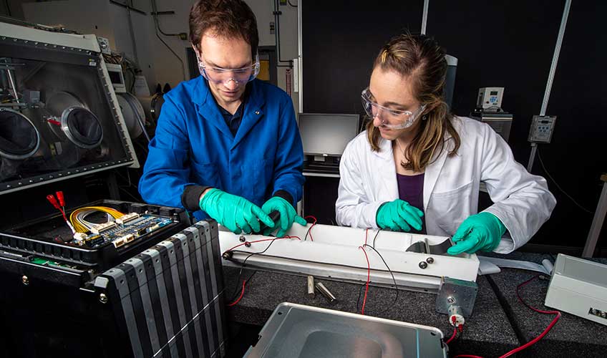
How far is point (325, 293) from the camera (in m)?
0.75
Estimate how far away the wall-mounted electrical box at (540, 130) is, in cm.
232.2
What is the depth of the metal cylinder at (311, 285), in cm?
76.4
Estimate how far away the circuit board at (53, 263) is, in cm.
50.4
